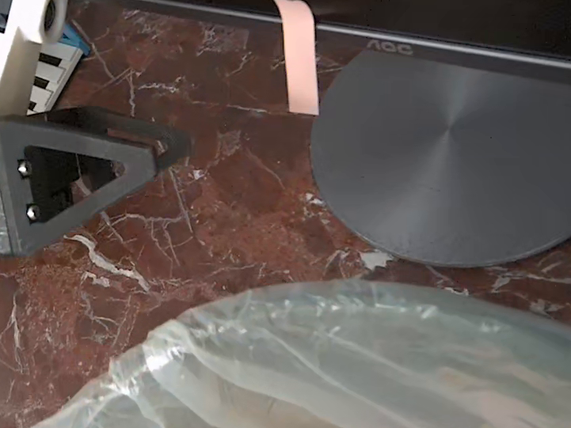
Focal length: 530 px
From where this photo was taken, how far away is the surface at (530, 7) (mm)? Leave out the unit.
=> 251
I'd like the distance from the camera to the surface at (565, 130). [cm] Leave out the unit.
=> 44.5
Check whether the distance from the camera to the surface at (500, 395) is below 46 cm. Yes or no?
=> Yes
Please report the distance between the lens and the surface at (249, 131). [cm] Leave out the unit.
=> 52.8
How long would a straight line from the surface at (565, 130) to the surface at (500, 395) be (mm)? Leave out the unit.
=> 296
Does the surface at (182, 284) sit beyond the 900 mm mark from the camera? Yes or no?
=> No
